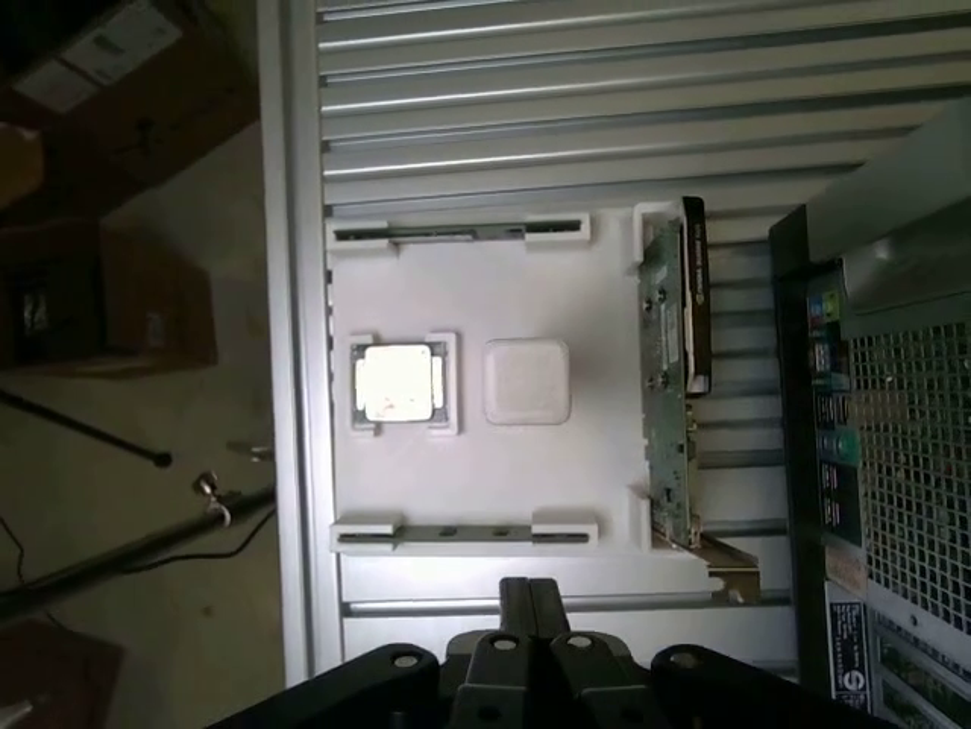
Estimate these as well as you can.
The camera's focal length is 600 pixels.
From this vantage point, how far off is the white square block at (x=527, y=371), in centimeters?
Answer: About 19.7 cm from the camera.
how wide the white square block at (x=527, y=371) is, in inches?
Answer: Looks like 1.1 in.
